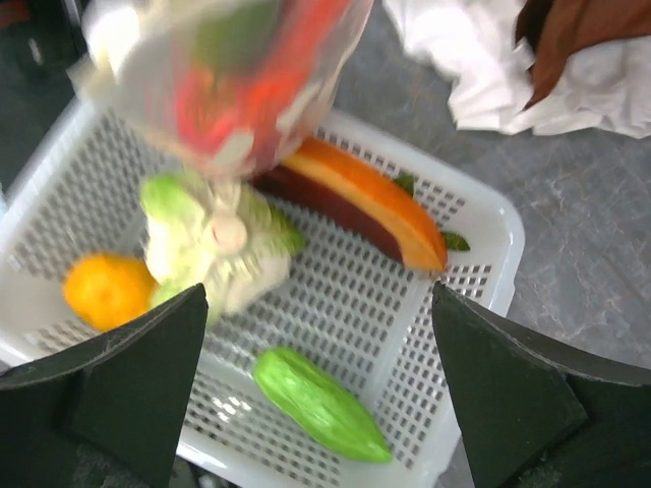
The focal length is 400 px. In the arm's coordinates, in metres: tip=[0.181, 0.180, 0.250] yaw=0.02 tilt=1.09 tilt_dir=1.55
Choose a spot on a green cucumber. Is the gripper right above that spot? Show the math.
Green cucumber: at (297, 386)
Going straight down, the gripper lands at: (303, 321)
Error right in the picture ≈ -0.006 m
Error up in the picture ≈ -0.053 m
Picture right, in the arm's axes = (cos(yaw), sin(yaw)) = (cos(0.02), sin(0.02)) = (1.000, 0.020)
Picture up, in the arm's axes = (-sin(yaw), cos(yaw)) = (-0.020, 1.000)
Move = error right * picture right + error up * picture up = -0.006 * (1.000, 0.020) + (-0.053) * (-0.020, 1.000) = (-0.005, -0.053) m
Goal = tip + move = (0.181, 0.180) + (-0.005, -0.053) = (0.176, 0.127) m
Distance to move = sqrt((-0.005)^2 + (-0.053)^2) = 0.053 m
Lined up (within 0.02 m)? 0.053 >= 0.02, so no
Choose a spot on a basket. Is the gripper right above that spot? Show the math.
Basket: at (351, 309)
Going straight down, the gripper lands at: (303, 321)
Error right in the picture ≈ 0.045 m
Error up in the picture ≈ 0.010 m
Picture right, in the arm's axes = (cos(yaw), sin(yaw)) = (cos(0.02), sin(0.02)) = (1.000, 0.020)
Picture up, in the arm's axes = (-sin(yaw), cos(yaw)) = (-0.020, 1.000)
Move = error right * picture right + error up * picture up = 0.045 * (1.000, 0.020) + 0.010 * (-0.020, 1.000) = (0.045, 0.011) m
Goal = tip + move = (0.181, 0.180) + (0.045, 0.011) = (0.226, 0.191) m
Distance to move = sqrt(0.045^2 + 0.011^2) = 0.046 m
Lined up (within 0.02 m)? 0.046 >= 0.02, so no
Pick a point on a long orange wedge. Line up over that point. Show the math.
Long orange wedge: at (321, 178)
Going straight down, the gripper lands at: (303, 321)
Error right in the picture ≈ 0.012 m
Error up in the picture ≈ 0.109 m
Picture right, in the arm's axes = (cos(yaw), sin(yaw)) = (cos(0.02), sin(0.02)) = (1.000, 0.020)
Picture up, in the arm's axes = (-sin(yaw), cos(yaw)) = (-0.020, 1.000)
Move = error right * picture right + error up * picture up = 0.012 * (1.000, 0.020) + 0.109 * (-0.020, 1.000) = (0.010, 0.109) m
Goal = tip + move = (0.181, 0.180) + (0.010, 0.109) = (0.191, 0.289) m
Distance to move = sqrt(0.010^2 + 0.109^2) = 0.109 m
Lined up before moving (within 0.02 m)? 0.109 >= 0.02, so no
